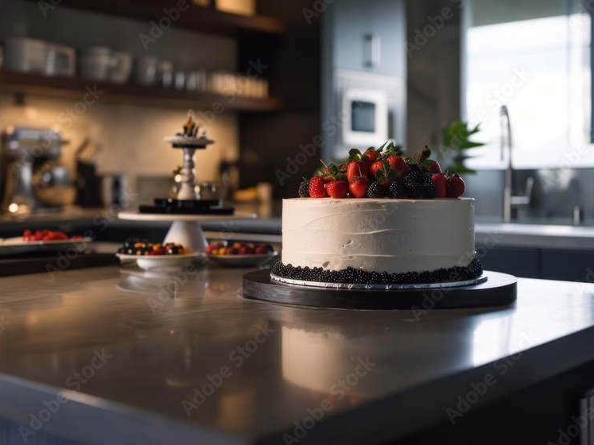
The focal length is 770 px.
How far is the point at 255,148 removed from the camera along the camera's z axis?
5.14m

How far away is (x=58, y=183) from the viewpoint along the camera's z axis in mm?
4062

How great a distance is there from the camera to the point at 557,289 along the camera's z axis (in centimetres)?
155

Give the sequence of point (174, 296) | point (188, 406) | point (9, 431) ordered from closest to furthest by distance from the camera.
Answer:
point (188, 406)
point (9, 431)
point (174, 296)

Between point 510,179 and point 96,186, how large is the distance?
7.46ft

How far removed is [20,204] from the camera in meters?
3.86

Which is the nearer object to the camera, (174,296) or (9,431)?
(9,431)

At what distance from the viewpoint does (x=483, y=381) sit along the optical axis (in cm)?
86

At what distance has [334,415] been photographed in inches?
26.4

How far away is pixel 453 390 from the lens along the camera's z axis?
2.69ft

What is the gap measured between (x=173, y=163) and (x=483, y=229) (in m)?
2.31

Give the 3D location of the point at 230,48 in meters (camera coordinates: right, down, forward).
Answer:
(-0.45, -1.18, 5.16)

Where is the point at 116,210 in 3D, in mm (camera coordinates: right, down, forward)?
(-998, -64, 4214)

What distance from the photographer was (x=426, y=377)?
2.64 feet

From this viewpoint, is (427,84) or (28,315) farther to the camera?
(427,84)

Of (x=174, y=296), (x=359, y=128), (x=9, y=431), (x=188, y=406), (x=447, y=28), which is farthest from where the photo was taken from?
(x=359, y=128)

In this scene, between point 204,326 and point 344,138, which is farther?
point 344,138

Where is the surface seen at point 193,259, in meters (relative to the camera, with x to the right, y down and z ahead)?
(-0.25, 0.09, 1.88)

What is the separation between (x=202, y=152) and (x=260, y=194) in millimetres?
499

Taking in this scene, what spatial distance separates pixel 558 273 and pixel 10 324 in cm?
224

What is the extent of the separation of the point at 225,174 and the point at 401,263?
151 inches

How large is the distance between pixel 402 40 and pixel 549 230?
2.50 metres

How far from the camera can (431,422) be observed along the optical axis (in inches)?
31.6
